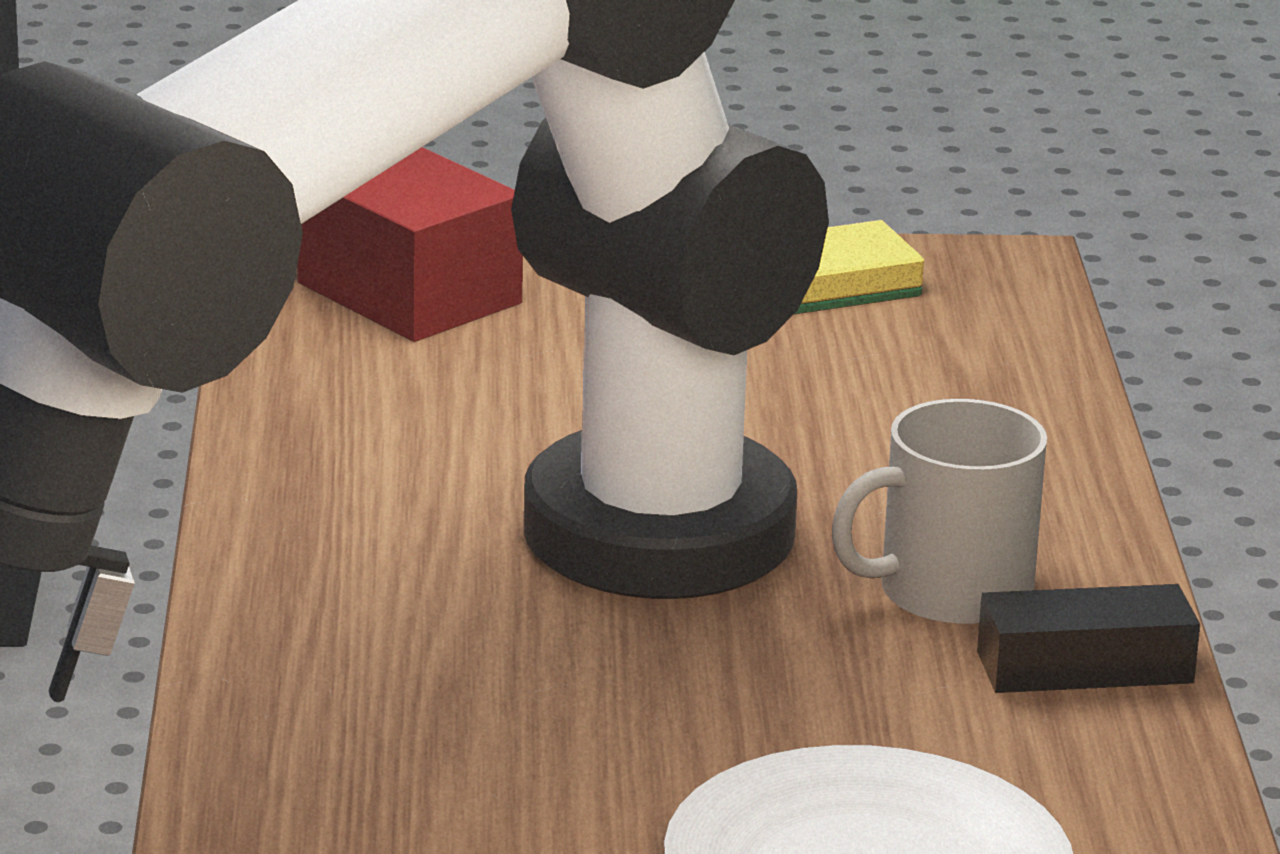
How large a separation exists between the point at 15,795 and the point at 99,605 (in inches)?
59.55

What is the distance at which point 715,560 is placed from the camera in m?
1.996

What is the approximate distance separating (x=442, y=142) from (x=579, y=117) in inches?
101.21

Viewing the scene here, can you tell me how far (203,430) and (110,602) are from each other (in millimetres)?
442

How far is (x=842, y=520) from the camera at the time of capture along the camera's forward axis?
196.7 cm

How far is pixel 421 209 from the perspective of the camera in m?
2.260

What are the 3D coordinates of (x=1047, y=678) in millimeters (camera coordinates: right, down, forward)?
(200, 124, 1929)

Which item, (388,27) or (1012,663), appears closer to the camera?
(388,27)

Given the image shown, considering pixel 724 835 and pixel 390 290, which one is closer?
pixel 724 835

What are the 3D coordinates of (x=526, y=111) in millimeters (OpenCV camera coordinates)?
(-131, -365, 4535)

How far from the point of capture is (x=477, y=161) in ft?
14.433

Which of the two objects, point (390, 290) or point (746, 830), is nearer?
point (746, 830)

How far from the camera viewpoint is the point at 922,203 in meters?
4.329

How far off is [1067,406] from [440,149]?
2.281 metres

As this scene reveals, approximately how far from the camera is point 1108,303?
4.108 meters

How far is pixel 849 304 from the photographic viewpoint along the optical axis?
2.325 metres

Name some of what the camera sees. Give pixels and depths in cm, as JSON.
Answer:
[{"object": "mug", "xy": [953, 508], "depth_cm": 196.1}, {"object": "box", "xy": [417, 248], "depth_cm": 224.0}]

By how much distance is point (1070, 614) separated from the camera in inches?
76.07
